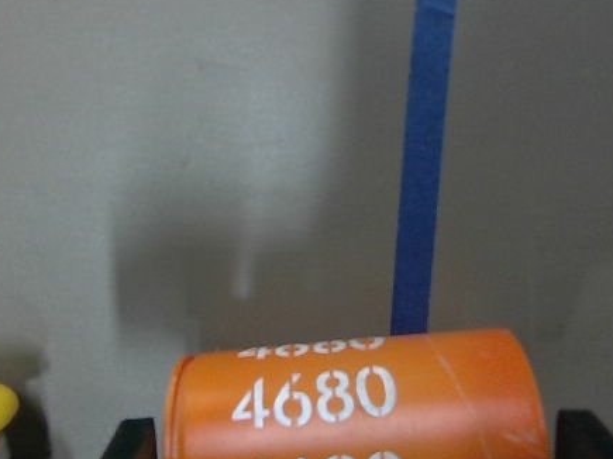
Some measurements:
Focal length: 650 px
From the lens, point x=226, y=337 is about 0.180 m away.
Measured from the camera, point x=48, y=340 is 0.181 m away.
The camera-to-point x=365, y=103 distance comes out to 0.166 m.
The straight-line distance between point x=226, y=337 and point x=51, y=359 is 0.049 m.
